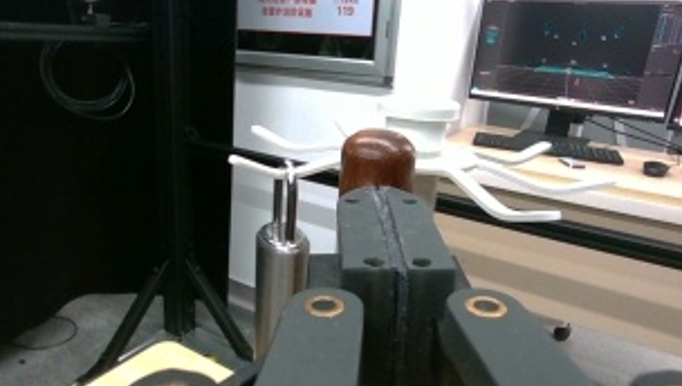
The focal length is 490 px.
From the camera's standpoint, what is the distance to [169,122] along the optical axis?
1487 millimetres

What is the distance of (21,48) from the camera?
4.124 ft

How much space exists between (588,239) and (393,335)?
1003mm

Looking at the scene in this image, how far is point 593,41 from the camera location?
4.829 ft

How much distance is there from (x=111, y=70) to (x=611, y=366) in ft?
6.179

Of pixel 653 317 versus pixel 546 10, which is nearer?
pixel 653 317

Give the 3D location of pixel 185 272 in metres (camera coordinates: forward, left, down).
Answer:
(1.662, 0.534, 0.273)

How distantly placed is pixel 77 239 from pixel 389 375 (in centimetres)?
170.1

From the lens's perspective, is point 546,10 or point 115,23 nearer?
point 115,23

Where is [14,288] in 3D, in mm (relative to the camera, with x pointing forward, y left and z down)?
(1438, 979, 286)

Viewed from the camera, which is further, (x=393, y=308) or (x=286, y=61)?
(x=286, y=61)

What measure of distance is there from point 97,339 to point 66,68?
36.23 inches

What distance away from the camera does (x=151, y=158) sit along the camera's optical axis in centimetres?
166.0

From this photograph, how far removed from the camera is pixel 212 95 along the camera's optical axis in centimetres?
151.3

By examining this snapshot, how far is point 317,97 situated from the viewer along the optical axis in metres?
1.586

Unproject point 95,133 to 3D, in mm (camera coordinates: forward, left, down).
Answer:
(1479, 751, -182)

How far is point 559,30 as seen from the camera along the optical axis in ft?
4.970

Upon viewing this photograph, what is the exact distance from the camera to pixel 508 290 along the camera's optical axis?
1.423 meters

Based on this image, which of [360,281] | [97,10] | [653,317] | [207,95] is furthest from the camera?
[207,95]

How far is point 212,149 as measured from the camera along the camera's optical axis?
4.823 feet

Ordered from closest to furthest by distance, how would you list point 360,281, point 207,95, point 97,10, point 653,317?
point 360,281 → point 653,317 → point 97,10 → point 207,95

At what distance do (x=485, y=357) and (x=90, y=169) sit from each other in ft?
5.422

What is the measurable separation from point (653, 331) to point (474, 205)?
618 mm
